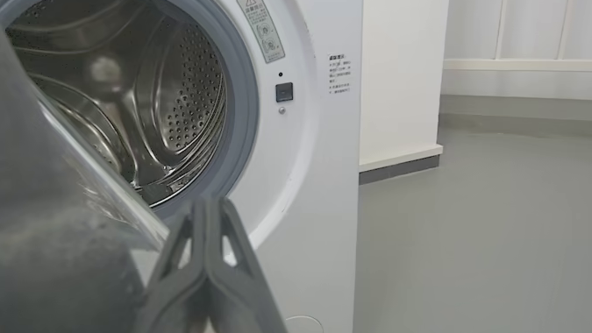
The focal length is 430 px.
Depth order question: does the surface at 305,129 come after the drum located at 125,104 going away from the camera? Reply YES or NO. -> NO
Depth to the surface at 134,131, please. Round it. Don't use digits. -> Eighty-four centimetres
what is distance of the surface at 515,251 to the camera
Round it. Don't use digits. -> One hundred three centimetres
I'm trying to figure out how much farther back the surface at 496,48 is than the surface at 388,245. Any idea? Round it. Don't use digits. -> Eighty centimetres
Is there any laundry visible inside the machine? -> No, the visible part of the inside looks empty.
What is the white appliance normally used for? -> It is normally used for washing clothes.
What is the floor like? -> Smooth, plain grey floor
